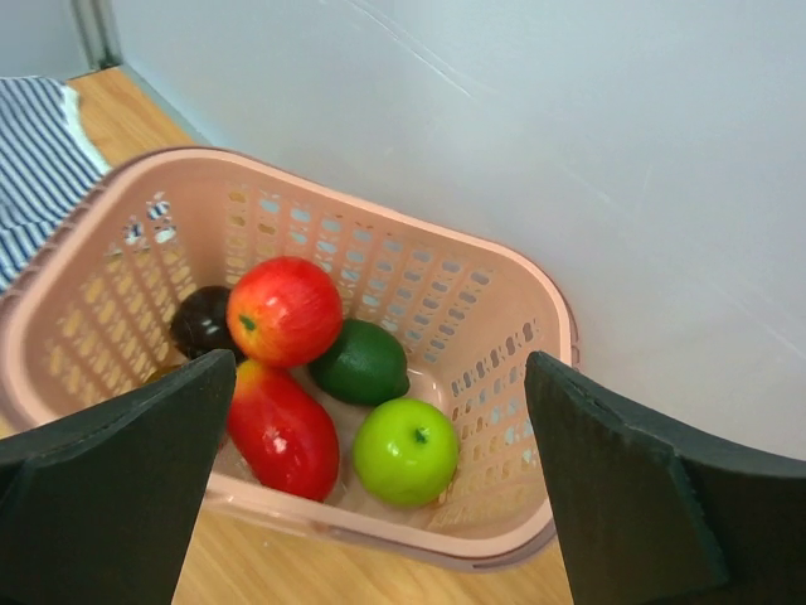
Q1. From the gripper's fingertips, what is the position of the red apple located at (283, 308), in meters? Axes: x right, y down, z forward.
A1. (-0.069, -0.014, 0.173)

